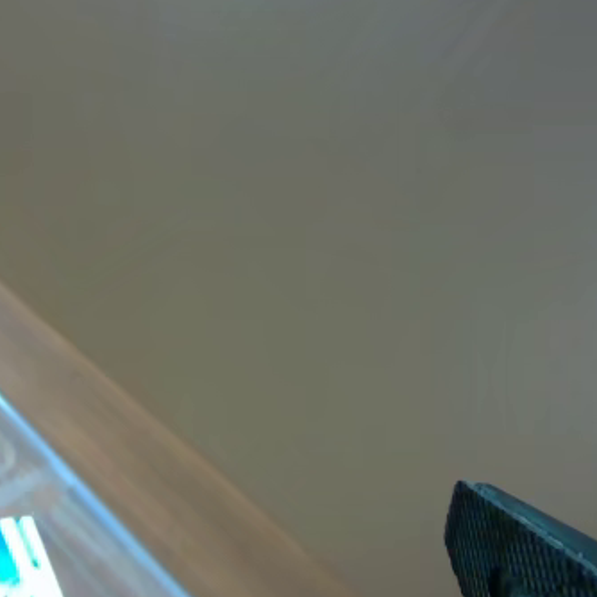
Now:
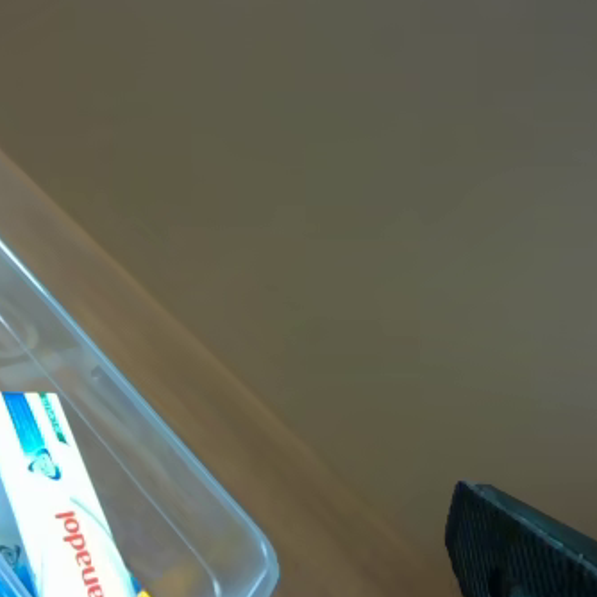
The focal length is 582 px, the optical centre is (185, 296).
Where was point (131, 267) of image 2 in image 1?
[112, 371]
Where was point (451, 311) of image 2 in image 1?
[423, 395]
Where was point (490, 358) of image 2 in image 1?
[467, 439]
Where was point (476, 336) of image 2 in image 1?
[450, 418]
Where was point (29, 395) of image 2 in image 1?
[4, 522]
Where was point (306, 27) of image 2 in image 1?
[259, 140]
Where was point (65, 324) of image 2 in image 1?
[37, 446]
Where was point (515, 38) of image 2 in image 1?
[447, 140]
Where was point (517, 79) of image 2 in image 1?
[454, 175]
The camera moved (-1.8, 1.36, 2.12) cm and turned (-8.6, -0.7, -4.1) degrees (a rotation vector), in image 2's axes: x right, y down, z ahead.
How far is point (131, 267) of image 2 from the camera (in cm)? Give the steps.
Match in image 1: (112, 371)
Lens distortion: small
With the camera's turn undone = (112, 371) rotated by (8.6, 0.7, 4.1) degrees = (118, 278)
Parallax in x = 118 - 131 = -13 px
Pixels from centre = 118 - 185 = -67 px
Depth = (focal length · move right - pixels from centre · move ahead) / parallax = (582 · (-1.8) - (-67) · 2.12) / (-13) = (-1047.6 - (-142.04)) / (-13) = -905.56 / (-13) = 69.7 cm
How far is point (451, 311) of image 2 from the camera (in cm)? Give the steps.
Match in image 1: (423, 395)
Lens distortion: small
With the camera's turn undone = (423, 395) rotated by (8.6, 0.7, 4.1) degrees = (423, 324)
Parallax in x = 423 - 451 = -28 px
Pixels from centre = 423 - 185 = 238 px
Depth = (focal length · move right - pixels from centre · move ahead) / parallax = (582 · (-1.8) - 238 · 2.12) / (-28) = (-1047.6 - 504.56) / (-28) = -1552.16 / (-28) = 55.4 cm
